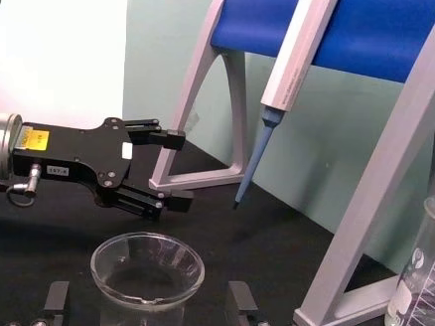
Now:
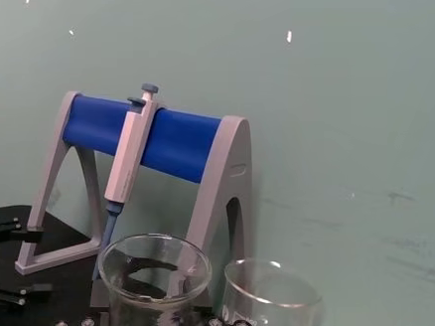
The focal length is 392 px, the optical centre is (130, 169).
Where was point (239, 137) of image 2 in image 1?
out of view
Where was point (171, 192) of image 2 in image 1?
[340, 112]
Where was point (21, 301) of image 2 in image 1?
[158, 204]
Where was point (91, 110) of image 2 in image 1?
[248, 6]
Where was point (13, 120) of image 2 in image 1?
[153, 39]
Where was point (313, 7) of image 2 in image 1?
out of view
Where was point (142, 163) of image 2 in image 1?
[314, 62]
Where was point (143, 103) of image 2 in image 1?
out of view
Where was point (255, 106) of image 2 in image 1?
out of view
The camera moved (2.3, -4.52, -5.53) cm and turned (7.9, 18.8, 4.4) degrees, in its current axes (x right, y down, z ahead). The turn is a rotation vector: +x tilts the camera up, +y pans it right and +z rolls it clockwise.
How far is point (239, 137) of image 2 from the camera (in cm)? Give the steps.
Match in image 1: out of view, so can't triangulate
Depth ≈ 37.3 cm
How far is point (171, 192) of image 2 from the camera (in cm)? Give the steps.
Match in image 1: (340, 112)
Lens distortion: small
Without the rotation = (340, 112) rotated by (-7.9, -18.8, -4.4) degrees = (191, 160)
Disparity in y = 160 - 192 = -32 px
Pixels from centre = 160 - 169 = -9 px
Depth = (focal length · move down - pixels from centre · move ahead) / disparity = (392 · (-4.52) - (-9) · (-5.53)) / (-32) = (-1771.84 - 49.77) / (-32) = -1821.61 / (-32) = 56.9 cm
